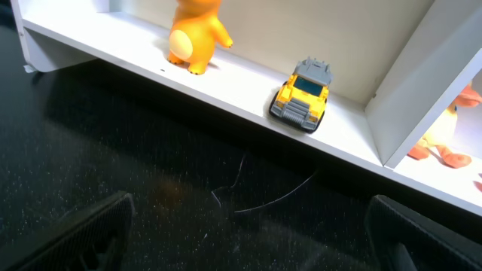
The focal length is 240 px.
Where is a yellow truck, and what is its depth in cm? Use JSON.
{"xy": [298, 104], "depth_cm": 27.6}
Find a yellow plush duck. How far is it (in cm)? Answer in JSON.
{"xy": [437, 136], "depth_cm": 34.9}
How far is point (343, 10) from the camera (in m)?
0.387
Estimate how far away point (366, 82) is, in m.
0.432
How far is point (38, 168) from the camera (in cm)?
26.6
